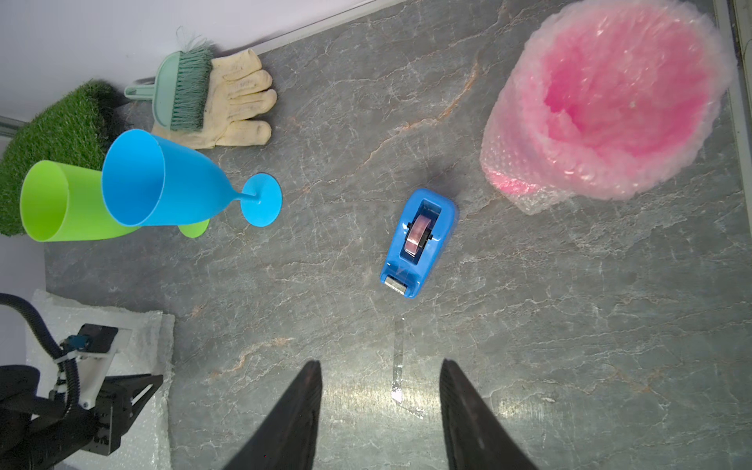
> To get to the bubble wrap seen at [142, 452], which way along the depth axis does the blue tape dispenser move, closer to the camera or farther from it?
farther
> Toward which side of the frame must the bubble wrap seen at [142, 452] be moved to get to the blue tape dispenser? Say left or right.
right
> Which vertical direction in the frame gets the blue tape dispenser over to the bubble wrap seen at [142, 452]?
down
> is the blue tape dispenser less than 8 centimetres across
yes
